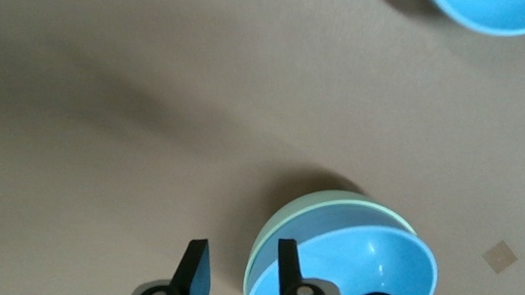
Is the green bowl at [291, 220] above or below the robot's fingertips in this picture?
Above
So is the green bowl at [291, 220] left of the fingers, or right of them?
Right
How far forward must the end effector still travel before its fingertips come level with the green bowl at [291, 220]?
Approx. 10.2 cm
